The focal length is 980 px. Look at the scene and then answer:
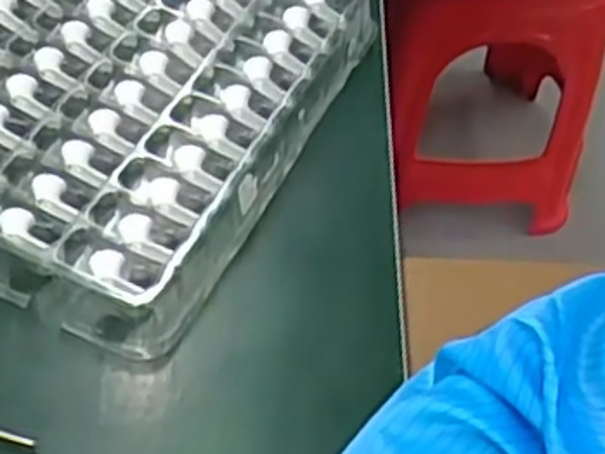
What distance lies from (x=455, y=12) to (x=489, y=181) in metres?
0.324

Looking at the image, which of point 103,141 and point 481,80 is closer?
point 103,141

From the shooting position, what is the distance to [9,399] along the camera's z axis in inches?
15.67

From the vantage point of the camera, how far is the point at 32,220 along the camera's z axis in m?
0.433

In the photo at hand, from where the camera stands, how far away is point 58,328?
42.7 centimetres

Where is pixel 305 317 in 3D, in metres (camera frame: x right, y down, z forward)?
(0.001, 0.041, 0.444)

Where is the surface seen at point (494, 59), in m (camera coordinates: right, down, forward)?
(0.306, -0.267, 1.557)

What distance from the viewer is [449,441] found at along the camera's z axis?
35.3cm

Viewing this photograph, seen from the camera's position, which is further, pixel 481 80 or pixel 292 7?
pixel 481 80

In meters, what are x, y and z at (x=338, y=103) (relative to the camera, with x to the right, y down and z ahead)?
(0.019, -0.066, 0.520)

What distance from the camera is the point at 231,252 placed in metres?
0.463

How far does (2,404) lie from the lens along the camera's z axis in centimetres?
39.6

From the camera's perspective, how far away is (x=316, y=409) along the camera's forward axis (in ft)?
1.357

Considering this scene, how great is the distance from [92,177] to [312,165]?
111 mm

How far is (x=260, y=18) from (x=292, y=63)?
3.4 cm

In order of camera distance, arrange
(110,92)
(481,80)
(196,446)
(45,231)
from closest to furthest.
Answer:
(196,446)
(45,231)
(110,92)
(481,80)

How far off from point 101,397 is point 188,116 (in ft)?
0.513

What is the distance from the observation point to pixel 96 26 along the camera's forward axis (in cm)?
51.9

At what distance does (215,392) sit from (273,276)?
68 millimetres

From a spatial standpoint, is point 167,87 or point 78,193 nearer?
point 78,193

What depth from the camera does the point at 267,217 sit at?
0.478 meters

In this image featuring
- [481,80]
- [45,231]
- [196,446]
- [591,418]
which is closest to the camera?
[591,418]

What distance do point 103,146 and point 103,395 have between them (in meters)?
0.128
